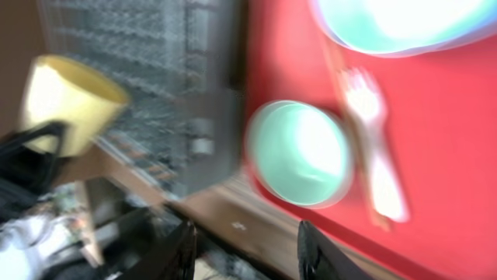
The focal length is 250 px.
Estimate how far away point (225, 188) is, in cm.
45.8
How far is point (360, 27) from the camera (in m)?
0.232
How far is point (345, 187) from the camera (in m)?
0.298
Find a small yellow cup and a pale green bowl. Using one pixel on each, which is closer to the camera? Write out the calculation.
Small yellow cup: pixel (73, 96), depth ≈ 23.8 cm
Pale green bowl: pixel (297, 145), depth ≈ 32.6 cm
Comparison: 23.8 < 32.6
Closer to the camera: small yellow cup
